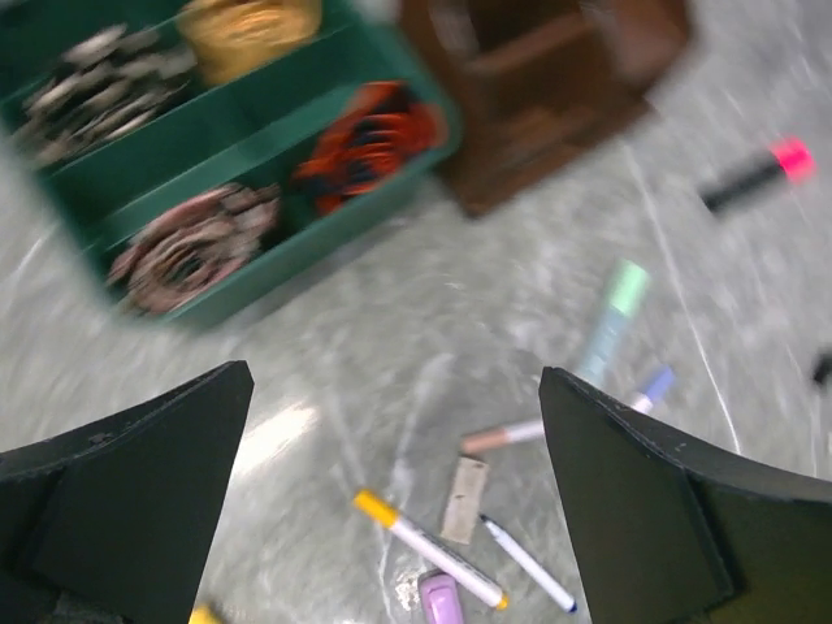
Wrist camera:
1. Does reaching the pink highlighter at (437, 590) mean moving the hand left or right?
right
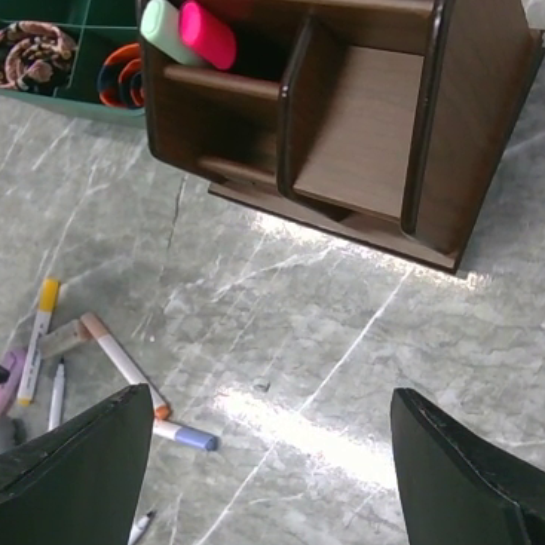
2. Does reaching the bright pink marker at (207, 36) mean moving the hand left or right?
left
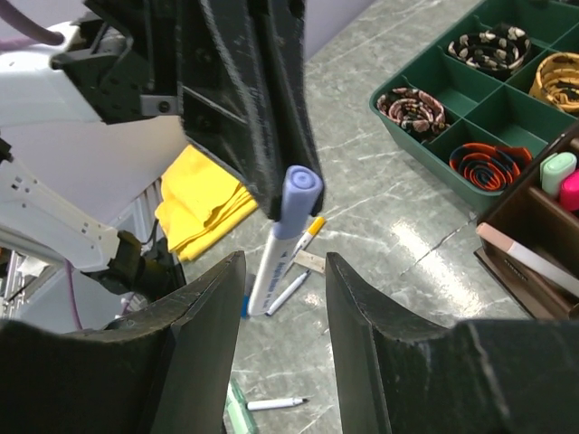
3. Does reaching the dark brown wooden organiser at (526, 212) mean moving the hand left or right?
right
